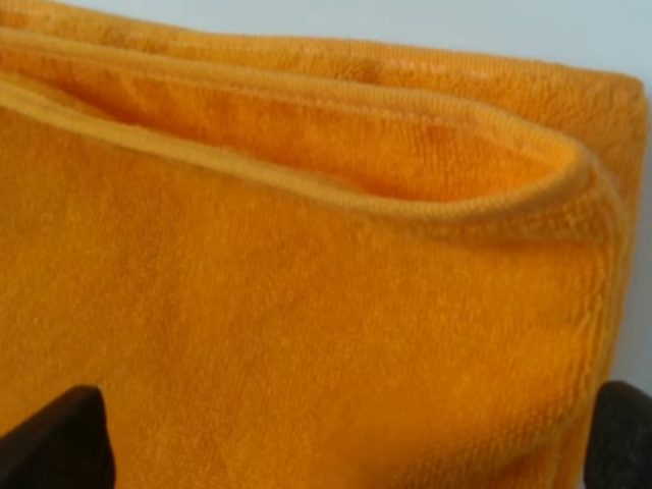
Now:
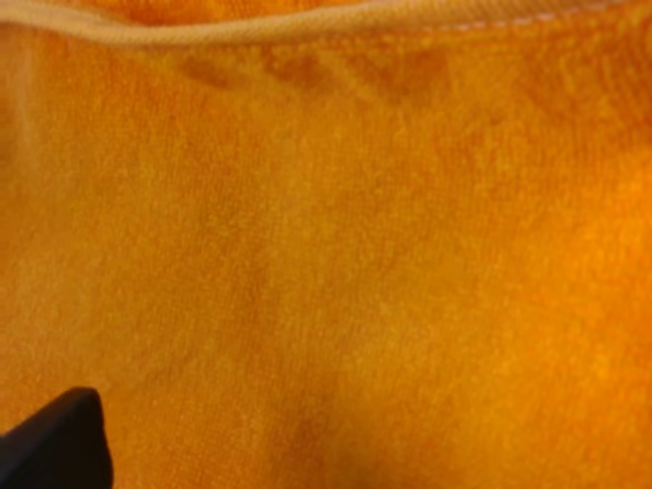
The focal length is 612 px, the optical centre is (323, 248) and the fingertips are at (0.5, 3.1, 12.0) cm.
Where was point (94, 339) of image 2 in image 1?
[5, 362]
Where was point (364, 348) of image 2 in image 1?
[267, 372]
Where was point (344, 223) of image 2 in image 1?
[253, 273]
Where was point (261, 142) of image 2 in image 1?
[182, 201]
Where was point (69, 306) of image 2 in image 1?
out of view
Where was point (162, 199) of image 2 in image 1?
[86, 241]
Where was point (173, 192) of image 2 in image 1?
[97, 236]
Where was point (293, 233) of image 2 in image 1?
[207, 278]
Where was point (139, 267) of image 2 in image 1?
[57, 299]
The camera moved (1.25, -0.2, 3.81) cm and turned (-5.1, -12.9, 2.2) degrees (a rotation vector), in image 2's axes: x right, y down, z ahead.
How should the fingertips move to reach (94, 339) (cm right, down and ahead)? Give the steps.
In image 1: (5, 362)
Lens distortion: small
Corrected for the turn = (5, 362) rotated by (5.1, 12.9, -2.2) degrees = (170, 308)
Shift in x = 170 − 94 = 76 px
Pixels from centre = 170 − 323 = -153 px
Depth = (focal length × move right − pixels from centre × move ahead) ÷ shift = (612 × 1.25 − (-153) × 3.81) ÷ 76 = (765 − (-582.93)) ÷ 76 = 1347.93 ÷ 76 = 17.7 cm
Right of the camera = (x − centre x) × depth ÷ focal length = (94 − 323) × 17.7 ÷ 612 = -6.6 cm
Down from the camera = (y − centre y) × depth ÷ focal length = (339 − 248) × 17.7 ÷ 612 = 2.6 cm
From the fingertips = (right, down, depth) − fingertips = (-6.6, 2.6, 17.7) − (0.5, 3.1, 12.0) = (-7.1, -0.5, 5.7) cm
Between the fingers? no
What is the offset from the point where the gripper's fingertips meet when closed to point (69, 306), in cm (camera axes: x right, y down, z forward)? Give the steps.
In image 1: out of view, so can't triangulate
Depth ≈ 17.3 cm
Right of the camera = (x − centre x) × depth ÷ focal length = (69 − 323) × 17.3 ÷ 612 = -7.2 cm
Down from the camera = (y − centre y) × depth ÷ focal length = (306 − 248) × 17.3 ÷ 612 = 1.6 cm
From the fingertips = (right, down, depth) − fingertips = (-7.2, 1.6, 17.3) − (0.5, 3.1, 12.0) = (-7.7, -1.5, 5.3) cm
Between the fingers? no
